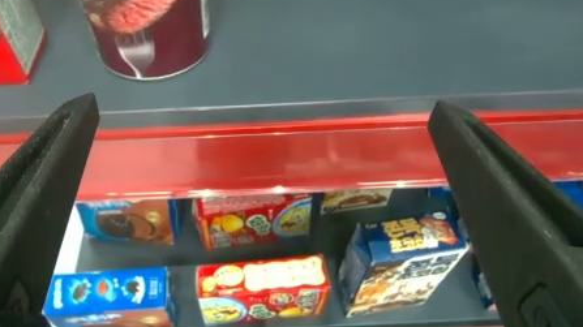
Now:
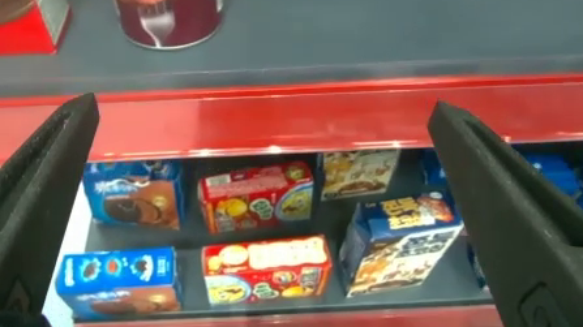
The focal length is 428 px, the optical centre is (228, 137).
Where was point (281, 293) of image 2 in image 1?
[277, 314]
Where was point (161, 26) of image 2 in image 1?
[140, 56]
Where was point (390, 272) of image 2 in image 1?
[391, 294]
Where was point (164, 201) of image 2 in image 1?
[158, 217]
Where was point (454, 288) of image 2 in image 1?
[459, 308]
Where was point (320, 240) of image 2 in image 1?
[318, 259]
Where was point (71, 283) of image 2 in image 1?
[59, 305]
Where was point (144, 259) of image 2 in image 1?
[135, 281]
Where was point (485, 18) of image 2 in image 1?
[496, 44]
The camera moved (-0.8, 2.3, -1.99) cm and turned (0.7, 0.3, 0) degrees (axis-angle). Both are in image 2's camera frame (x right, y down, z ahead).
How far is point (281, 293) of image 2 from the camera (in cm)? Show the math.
Same point in image 1: (277, 314)
Lens distortion: small
Corrected for the turn = (277, 314) rotated by (-0.7, -0.3, 0) degrees = (275, 320)
Shift in y = 320 − 293 = 27 px
Pixels from centre = 320 − 137 = 183 px
Depth = (focal length × move down − pixels from centre × move ahead) / shift = (428 × 2.3 − 183 × (-1.99)) / 27 = (984.4 − (-364.17)) / 27 = 1348.57 / 27 = 49.9 cm
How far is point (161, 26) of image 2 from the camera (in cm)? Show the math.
Same point in image 1: (140, 56)
Lens distortion: small
Corrected for the turn = (140, 56) rotated by (-0.7, -0.3, 0) degrees = (138, 61)
Shift in y = 61 − 26 = 35 px
Pixels from centre = 61 − 137 = -76 px
Depth = (focal length × move down − pixels from centre × move ahead) / shift = (428 × 2.3 − (-76) × (-1.99)) / 35 = (984.4 − 151.24) / 35 = 833.16 / 35 = 23.8 cm
